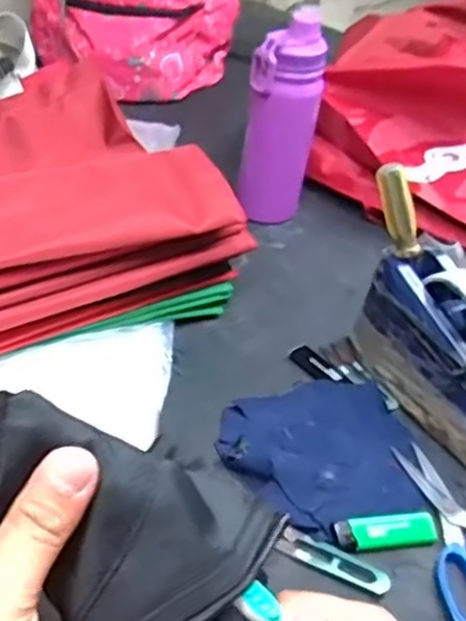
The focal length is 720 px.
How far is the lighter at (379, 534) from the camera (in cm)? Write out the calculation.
Edge pixels: (335, 536), (437, 527)
Real size ≈ 8.0 cm
Apparent size = sqrt((437 - 335)^2 + (536 - 527)^2) = 102 px
Distance from the camera = focal length * real size / apparent size = 720 * 8.0 / 102 = 56.5 cm
